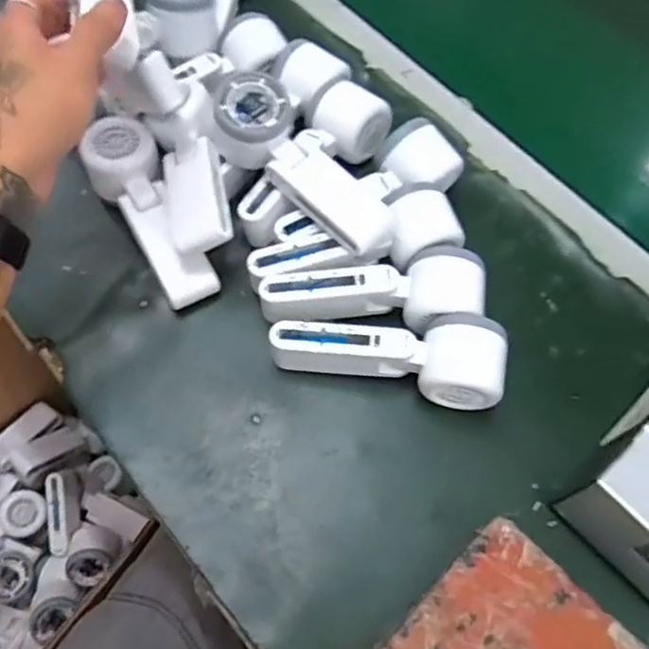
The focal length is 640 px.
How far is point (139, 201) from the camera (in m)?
0.485
